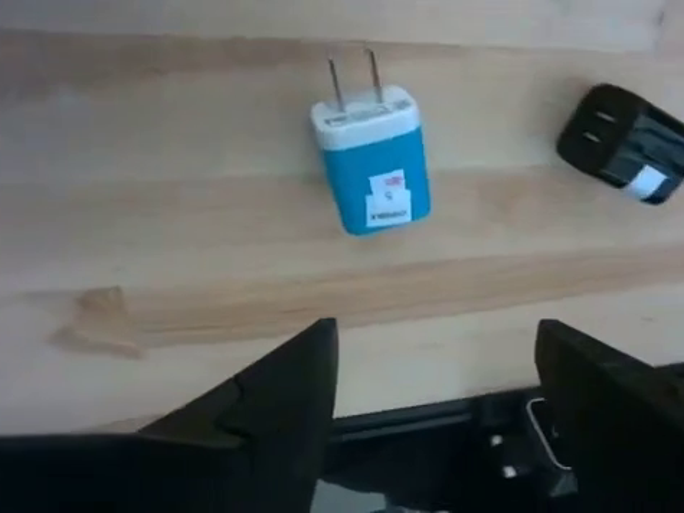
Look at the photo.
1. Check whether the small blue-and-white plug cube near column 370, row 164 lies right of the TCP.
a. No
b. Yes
a.
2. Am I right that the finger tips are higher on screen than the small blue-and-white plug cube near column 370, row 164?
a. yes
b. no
b.
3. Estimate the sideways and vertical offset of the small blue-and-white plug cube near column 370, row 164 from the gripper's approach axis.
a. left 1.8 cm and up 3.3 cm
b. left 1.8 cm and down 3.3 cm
a.
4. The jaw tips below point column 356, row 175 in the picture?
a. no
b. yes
b.
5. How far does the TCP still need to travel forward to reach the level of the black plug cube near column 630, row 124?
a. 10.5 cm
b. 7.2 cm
b.
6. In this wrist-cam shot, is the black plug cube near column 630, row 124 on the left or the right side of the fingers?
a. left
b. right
b.
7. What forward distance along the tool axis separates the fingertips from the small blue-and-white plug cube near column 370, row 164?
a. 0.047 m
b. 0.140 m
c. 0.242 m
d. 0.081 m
a.
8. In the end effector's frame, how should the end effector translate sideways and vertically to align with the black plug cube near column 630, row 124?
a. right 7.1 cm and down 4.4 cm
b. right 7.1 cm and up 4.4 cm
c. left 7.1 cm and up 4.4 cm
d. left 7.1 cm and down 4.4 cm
b.
